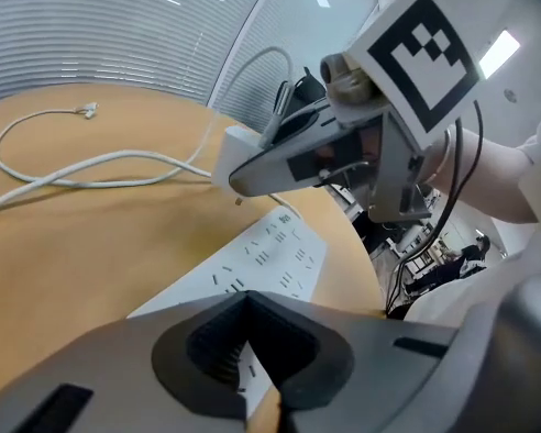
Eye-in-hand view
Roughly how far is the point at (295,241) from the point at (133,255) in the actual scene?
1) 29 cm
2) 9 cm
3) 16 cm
3
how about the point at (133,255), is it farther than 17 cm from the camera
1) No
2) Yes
1
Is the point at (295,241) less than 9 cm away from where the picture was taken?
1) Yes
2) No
2
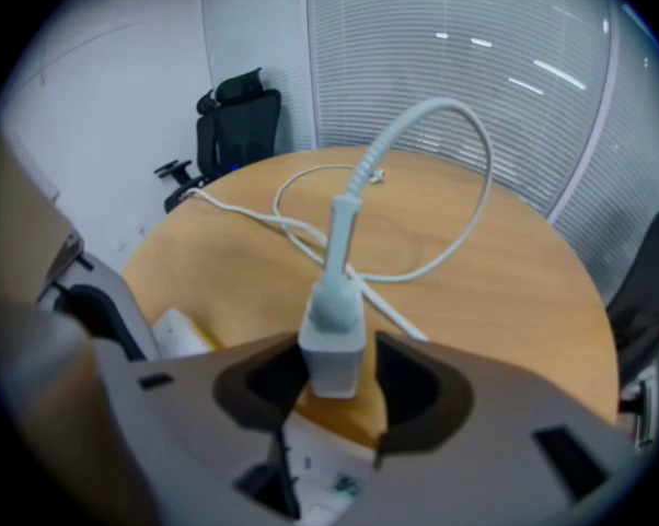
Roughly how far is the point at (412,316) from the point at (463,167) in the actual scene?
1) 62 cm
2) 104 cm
1
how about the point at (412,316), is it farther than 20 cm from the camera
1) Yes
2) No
2
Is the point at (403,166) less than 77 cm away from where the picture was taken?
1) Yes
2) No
1
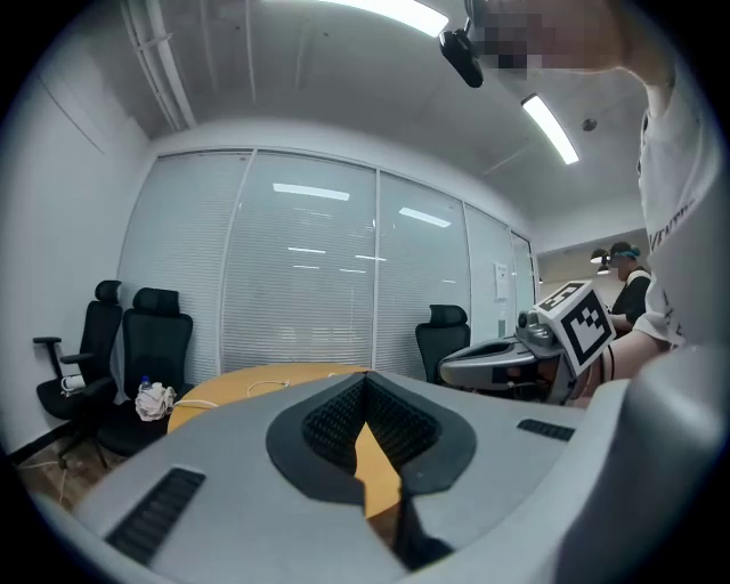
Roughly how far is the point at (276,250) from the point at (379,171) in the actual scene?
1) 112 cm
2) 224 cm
1
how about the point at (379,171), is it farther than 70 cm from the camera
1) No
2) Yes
2
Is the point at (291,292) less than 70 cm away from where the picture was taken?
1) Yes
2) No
2
